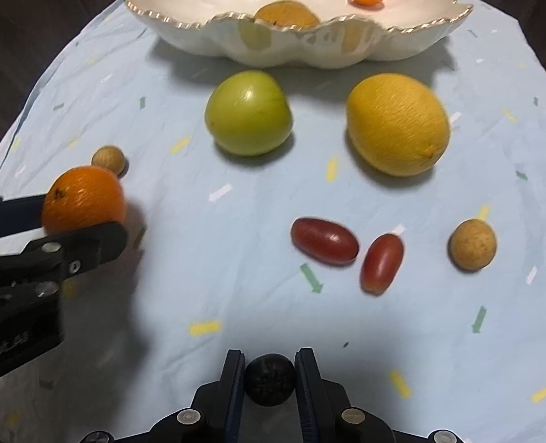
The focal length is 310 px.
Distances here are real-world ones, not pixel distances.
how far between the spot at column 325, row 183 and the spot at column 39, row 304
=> 146 millimetres
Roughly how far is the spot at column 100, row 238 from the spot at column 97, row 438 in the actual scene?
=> 86 millimetres
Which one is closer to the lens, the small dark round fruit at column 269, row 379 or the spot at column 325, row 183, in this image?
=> the small dark round fruit at column 269, row 379
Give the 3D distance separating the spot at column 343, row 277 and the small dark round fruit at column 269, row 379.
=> 65 millimetres
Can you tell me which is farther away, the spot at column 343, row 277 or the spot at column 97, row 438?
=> the spot at column 343, row 277
